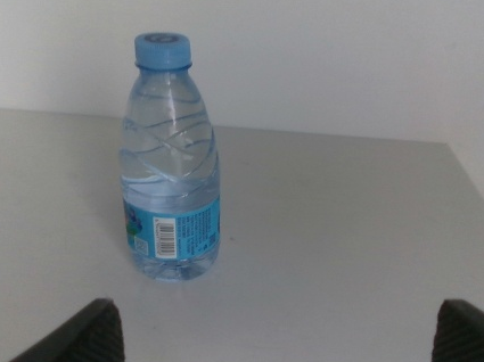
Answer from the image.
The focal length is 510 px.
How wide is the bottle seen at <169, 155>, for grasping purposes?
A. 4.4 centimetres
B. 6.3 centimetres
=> B.
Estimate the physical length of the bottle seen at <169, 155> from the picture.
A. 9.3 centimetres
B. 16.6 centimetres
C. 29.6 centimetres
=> B.
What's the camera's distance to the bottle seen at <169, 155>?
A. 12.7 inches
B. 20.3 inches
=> A.
